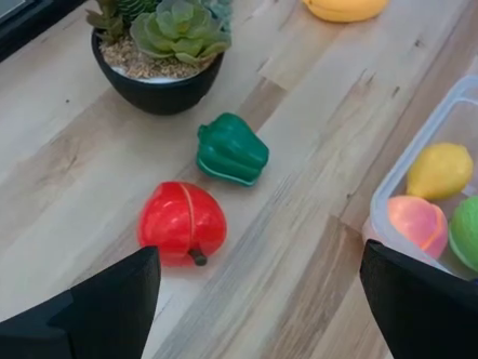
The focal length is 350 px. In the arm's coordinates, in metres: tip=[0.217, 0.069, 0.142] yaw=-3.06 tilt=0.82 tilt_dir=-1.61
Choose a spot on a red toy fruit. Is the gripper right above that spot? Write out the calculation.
Red toy fruit: pixel (183, 226)
Going straight down, the gripper lands at: (214, 322)
Gap right in the picture ≈ -0.025 m
Gap up in the picture ≈ 0.050 m
Picture right, in the arm's axes = (cos(yaw), sin(yaw)) = (cos(-3.06), sin(-3.06)) = (-0.997, -0.082)
Picture up, in the arm's axes = (-sin(yaw), cos(yaw)) = (0.082, -0.997)
Move = gap right · picture right + gap up · picture up = -0.025 · (-0.997, -0.082) + 0.050 · (0.082, -0.997) = (0.029, -0.048) m
Goal = tip + move = (0.217, 0.069) + (0.029, -0.048) = (0.246, 0.021) m
Length of the move = √(0.029² + (-0.048)²) = 0.056 m
Lined up (within 0.02 m)? 0.056 ≥ 0.02, so no
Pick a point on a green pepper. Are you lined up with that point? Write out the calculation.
Green pepper: pixel (234, 151)
Going straight down, the gripper lands at: (214, 322)
Gap right in the picture ≈ 0.009 m
Gap up in the picture ≈ 0.114 m
Picture right, in the arm's axes = (cos(yaw), sin(yaw)) = (cos(-3.06), sin(-3.06)) = (-0.997, -0.082)
Picture up, in the arm's axes = (-sin(yaw), cos(yaw)) = (0.082, -0.997)
Move = gap right · picture right + gap up · picture up = 0.009 · (-0.997, -0.082) + 0.114 · (0.082, -0.997) = (0.000, -0.114) m
Goal = tip + move = (0.217, 0.069) + (0.000, -0.114) = (0.217, -0.045) m
Length of the move = √(0.000² + (-0.114)²) = 0.114 m
Lined up (within 0.02 m)? 0.114 ≥ 0.02, so no
